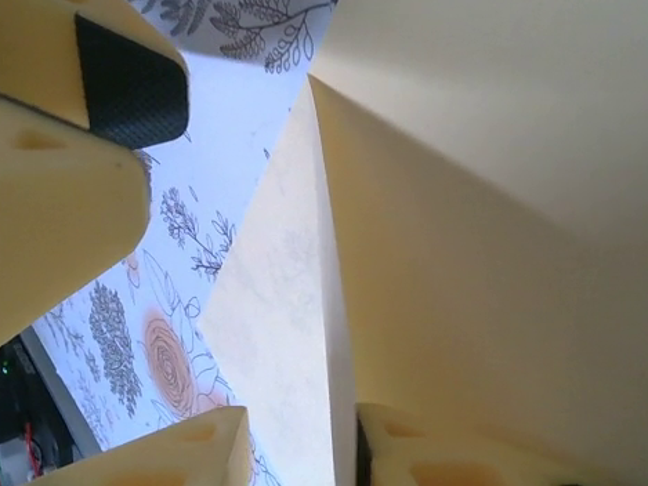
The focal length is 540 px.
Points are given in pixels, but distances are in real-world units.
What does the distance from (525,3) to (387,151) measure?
0.106 ft

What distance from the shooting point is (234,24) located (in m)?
0.12

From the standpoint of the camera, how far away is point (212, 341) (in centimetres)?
16.3

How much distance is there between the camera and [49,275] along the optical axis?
68 mm

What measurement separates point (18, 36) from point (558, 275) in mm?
98

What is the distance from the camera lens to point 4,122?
0.06m

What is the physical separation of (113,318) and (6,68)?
0.508 feet

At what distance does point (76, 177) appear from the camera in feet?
0.21

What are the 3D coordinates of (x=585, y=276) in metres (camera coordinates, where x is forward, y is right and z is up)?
(0.074, 0.035, -0.004)

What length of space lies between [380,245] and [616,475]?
49 mm

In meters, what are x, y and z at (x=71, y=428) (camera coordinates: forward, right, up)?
(0.354, -0.169, -0.124)

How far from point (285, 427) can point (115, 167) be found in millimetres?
94

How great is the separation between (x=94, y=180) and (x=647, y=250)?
69 millimetres

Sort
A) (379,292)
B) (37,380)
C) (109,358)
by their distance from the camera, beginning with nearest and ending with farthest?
(379,292) → (109,358) → (37,380)

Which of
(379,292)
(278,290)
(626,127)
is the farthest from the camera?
(278,290)

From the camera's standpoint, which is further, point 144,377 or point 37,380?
point 37,380

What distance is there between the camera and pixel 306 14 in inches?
4.02

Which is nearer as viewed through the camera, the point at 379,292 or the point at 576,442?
the point at 576,442

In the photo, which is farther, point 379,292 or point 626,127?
point 379,292

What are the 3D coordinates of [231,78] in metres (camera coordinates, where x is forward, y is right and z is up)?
(0.126, -0.022, 0.039)

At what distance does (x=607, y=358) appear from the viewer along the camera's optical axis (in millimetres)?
74

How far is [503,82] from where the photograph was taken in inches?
2.99

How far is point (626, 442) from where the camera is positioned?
2.94 inches
